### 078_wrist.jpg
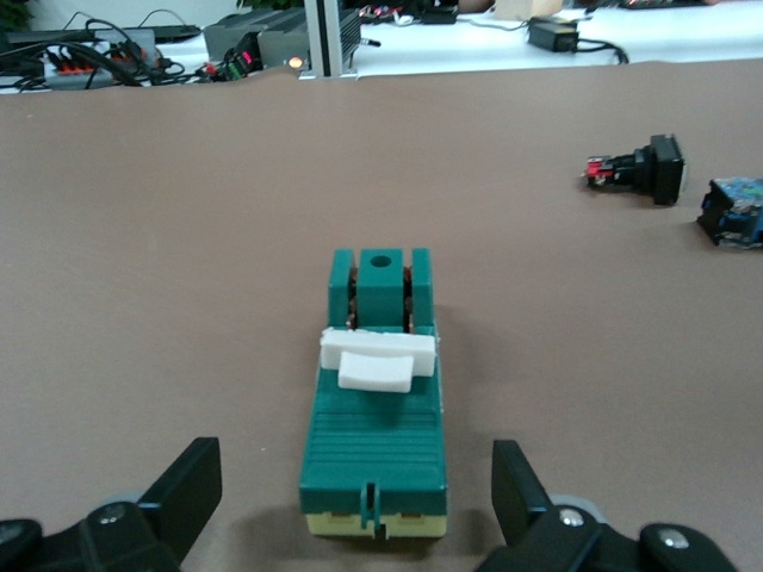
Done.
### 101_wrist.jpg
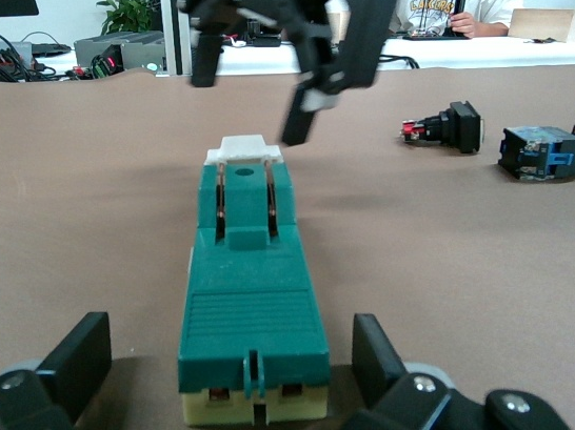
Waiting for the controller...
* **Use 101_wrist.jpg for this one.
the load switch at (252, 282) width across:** 0.043m
